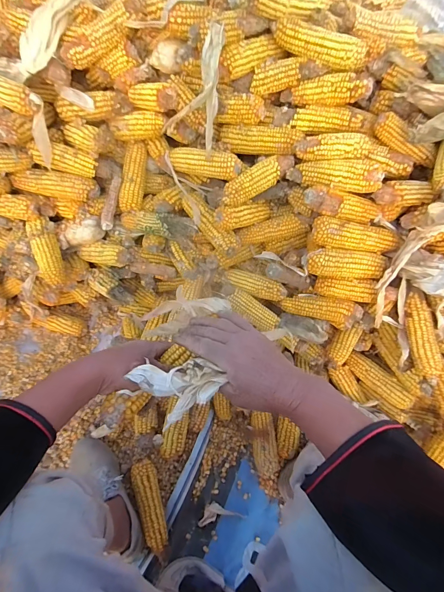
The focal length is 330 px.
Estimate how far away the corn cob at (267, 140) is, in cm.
67.6
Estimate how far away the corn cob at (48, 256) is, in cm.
72.7
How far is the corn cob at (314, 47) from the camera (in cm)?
60.2
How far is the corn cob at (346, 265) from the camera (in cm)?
64.8
